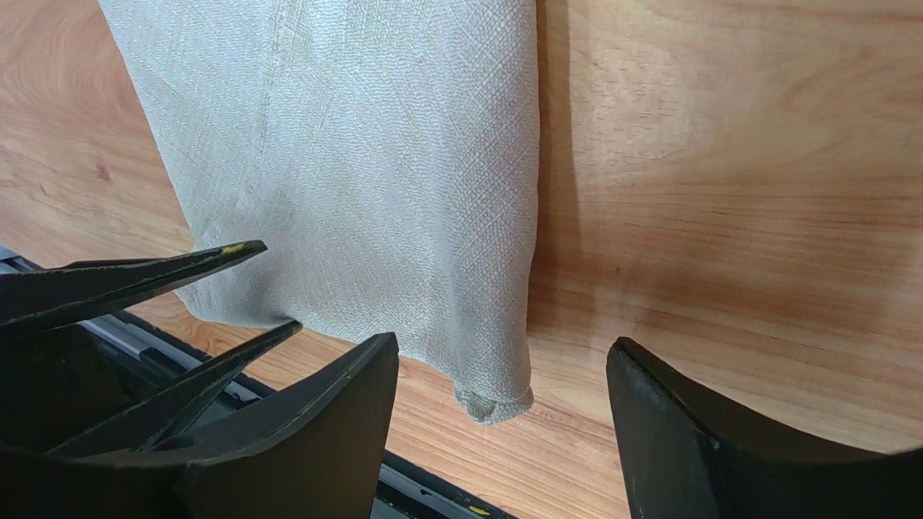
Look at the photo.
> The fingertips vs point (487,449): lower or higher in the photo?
higher
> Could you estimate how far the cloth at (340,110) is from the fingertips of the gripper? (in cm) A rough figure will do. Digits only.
10
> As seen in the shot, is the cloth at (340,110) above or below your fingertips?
above
